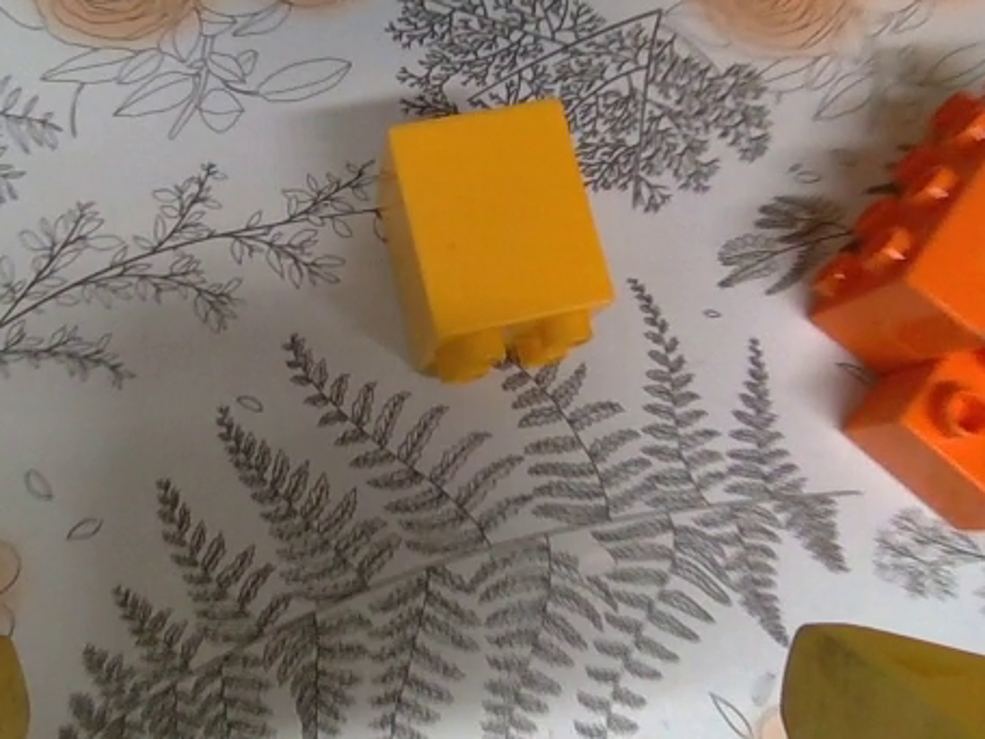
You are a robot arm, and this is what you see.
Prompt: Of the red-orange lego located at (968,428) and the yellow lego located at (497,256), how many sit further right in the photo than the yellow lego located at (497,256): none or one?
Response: one

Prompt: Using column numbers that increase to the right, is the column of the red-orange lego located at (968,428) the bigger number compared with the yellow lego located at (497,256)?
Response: yes

